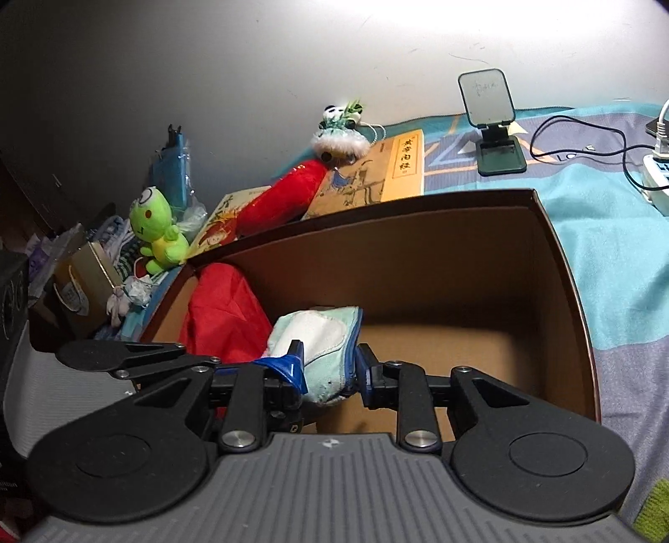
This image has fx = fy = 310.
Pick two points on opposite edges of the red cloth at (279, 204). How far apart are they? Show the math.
Physical span ≈ 19.6 cm
Endpoints: (242, 235), (326, 167)
Span in pixels = √((326 - 242)² + (235 - 167)²) = 108 px
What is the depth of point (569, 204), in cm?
25.6
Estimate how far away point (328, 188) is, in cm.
50.9
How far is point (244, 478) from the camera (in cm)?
4.3
